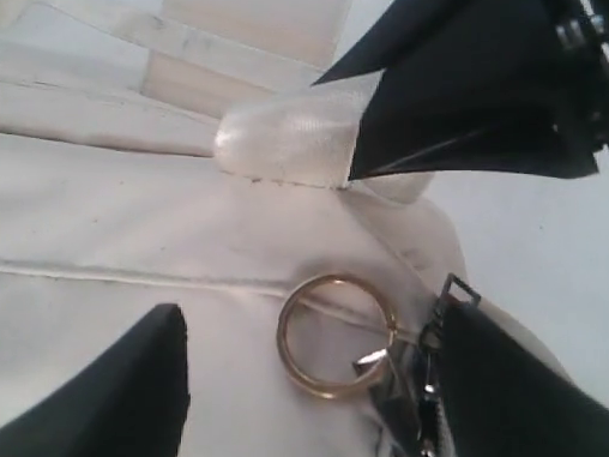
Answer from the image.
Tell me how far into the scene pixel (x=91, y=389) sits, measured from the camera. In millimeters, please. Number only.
85
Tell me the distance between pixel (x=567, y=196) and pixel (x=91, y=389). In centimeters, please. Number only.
34.2
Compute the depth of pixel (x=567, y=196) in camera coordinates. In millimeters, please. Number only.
365
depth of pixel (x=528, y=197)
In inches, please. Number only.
14.3
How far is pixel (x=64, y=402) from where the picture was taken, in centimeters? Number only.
8.2
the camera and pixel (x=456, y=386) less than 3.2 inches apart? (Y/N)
N
